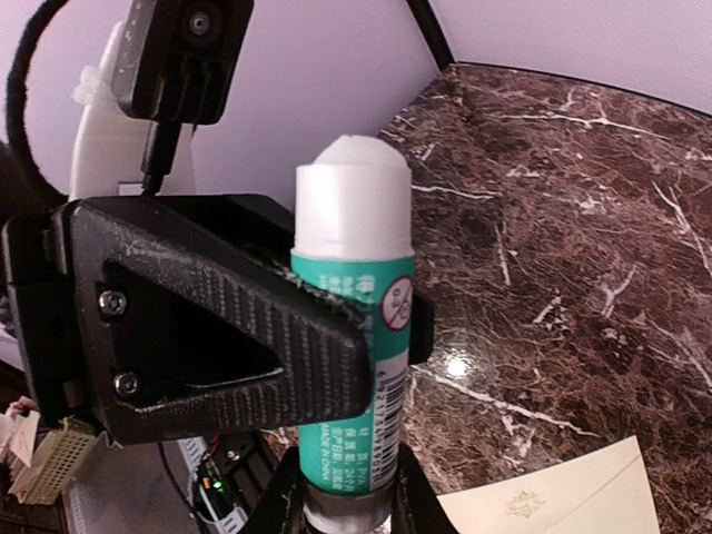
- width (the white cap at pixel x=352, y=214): 2.1 centimetres
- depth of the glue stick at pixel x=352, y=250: 6.5 centimetres
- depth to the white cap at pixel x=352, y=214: 6.5 centimetres
